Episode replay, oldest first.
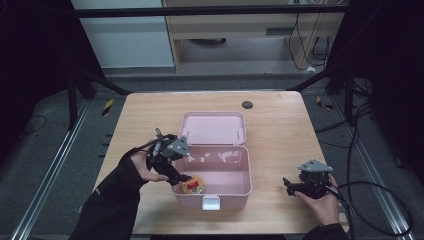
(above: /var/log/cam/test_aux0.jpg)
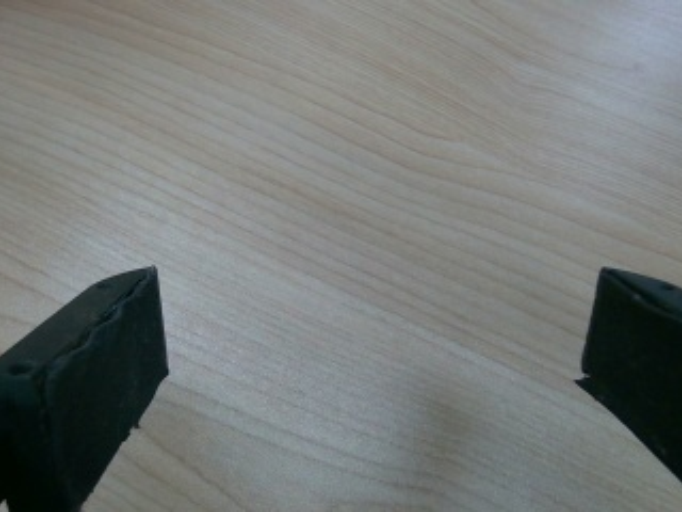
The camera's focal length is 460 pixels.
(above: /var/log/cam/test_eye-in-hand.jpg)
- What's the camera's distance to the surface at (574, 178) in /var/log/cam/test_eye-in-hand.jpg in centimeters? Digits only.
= 17.5
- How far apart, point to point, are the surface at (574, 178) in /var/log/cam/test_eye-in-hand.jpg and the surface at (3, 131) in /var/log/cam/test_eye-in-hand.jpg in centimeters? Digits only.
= 19.8
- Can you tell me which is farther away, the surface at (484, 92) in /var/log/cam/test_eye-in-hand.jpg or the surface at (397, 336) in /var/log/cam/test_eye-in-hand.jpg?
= surface at (484, 92) in /var/log/cam/test_eye-in-hand.jpg
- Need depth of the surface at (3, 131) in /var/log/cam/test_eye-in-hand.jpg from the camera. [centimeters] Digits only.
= 14.5
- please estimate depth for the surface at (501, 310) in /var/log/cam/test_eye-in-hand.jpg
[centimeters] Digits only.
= 14.4
